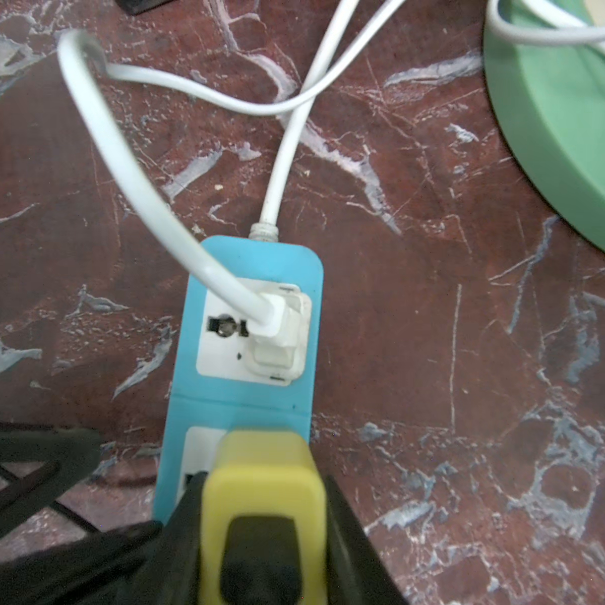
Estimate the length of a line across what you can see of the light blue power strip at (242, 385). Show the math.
Actual size ≈ 4.8 cm
Edges: (174, 375), (312, 396)
Apparent size = √((312 - 174)² + (396 - 375)²) = 140 px
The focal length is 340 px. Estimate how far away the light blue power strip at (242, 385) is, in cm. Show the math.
Distance from the camera = focal length × actual size / apparent size = 340 × 4.8 / 140 = 11.7 cm
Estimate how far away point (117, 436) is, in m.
0.14
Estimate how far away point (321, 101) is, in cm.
17.1
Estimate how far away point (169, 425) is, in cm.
11.5
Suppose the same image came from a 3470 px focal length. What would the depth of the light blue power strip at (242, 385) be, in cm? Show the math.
Distance from the camera = focal length × actual size / apparent size = 3470 × 4.8 / 140 = 119.0 cm
